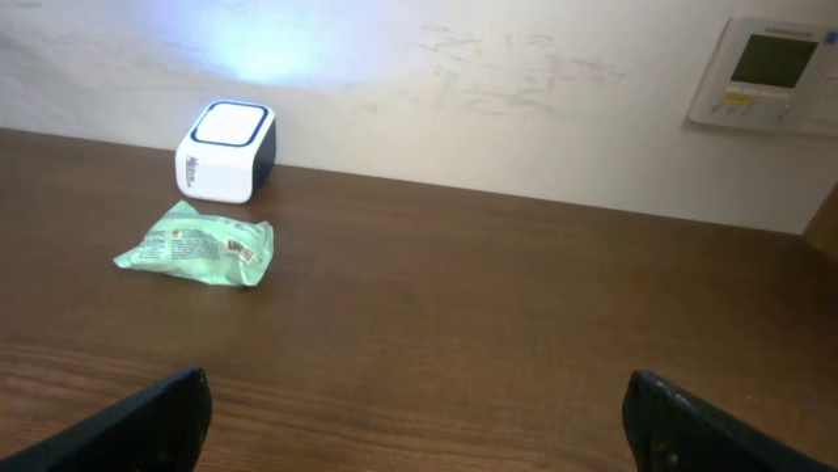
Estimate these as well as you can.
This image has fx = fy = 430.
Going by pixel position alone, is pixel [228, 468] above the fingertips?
no
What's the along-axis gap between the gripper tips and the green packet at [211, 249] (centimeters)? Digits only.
24.3
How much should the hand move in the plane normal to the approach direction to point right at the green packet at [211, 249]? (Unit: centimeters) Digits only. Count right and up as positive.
(-17.2, -8.7)
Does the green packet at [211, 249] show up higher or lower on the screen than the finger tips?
higher
